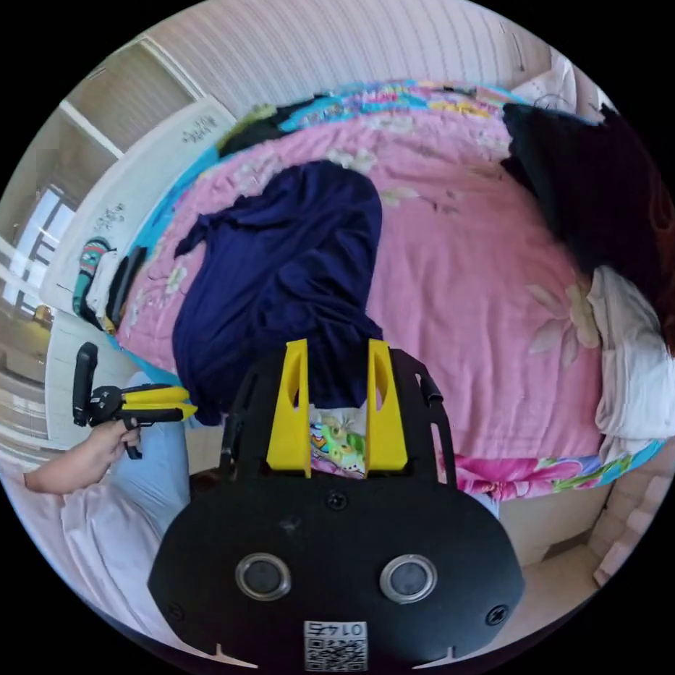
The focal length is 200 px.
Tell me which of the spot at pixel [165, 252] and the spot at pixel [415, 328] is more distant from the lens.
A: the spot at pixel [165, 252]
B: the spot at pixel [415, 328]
A
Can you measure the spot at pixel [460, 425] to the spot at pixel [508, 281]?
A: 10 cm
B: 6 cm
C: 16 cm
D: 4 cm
C
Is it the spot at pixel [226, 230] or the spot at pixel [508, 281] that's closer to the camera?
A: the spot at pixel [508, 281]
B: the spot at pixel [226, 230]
A
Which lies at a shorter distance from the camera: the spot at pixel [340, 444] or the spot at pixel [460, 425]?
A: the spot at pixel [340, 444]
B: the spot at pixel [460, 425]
B
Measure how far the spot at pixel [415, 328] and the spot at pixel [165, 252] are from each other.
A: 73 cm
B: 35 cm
A
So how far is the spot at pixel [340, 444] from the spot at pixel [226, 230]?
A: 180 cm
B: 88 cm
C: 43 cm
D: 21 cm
C
